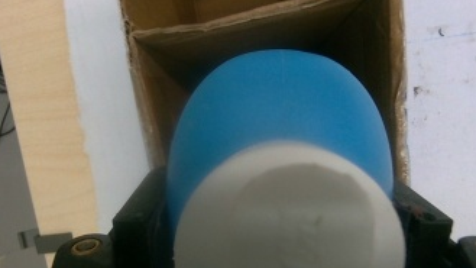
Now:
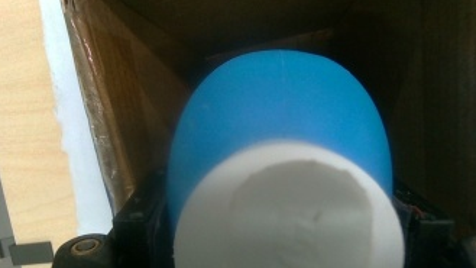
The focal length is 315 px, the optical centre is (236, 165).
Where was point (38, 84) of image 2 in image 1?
[61, 94]
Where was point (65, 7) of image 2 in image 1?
[131, 65]
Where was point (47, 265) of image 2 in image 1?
hidden
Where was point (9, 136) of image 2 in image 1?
[34, 140]
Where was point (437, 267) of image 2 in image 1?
on the gripper
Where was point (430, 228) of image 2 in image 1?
on the gripper
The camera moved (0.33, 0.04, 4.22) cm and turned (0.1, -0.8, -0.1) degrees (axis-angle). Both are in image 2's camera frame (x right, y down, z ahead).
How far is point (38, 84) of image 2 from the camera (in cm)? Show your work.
In image 1: (61, 94)
Lens distortion: small
Corrected for the turn = (61, 94) rotated by (-0.1, 0.8, 0.1) degrees = (67, 95)
Shift in x = 67 − 38 = 29 px
Pixels from centre = 67 − 236 = -169 px
Depth = (focal length × move right − pixels from centre × move ahead) / shift = (315 × 0.33 − (-169) × 4.22) / 29 = (103.95 − (-713.18)) / 29 = 817.13 / 29 = 28.2 cm
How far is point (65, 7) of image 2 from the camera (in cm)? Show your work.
In image 1: (131, 65)
Lens distortion: small
Corrected for the turn = (131, 65) rotated by (-0.1, 0.8, 0.1) degrees = (136, 66)
Shift in x = 136 − 65 = 71 px
Pixels from centre = 136 − 236 = -100 px
Depth = (focal length × move right − pixels from centre × move ahead) / shift = (315 × 0.33 − (-100) × 4.22) / 71 = (103.95 − (-422)) / 71 = 525.95 / 71 = 7.4 cm
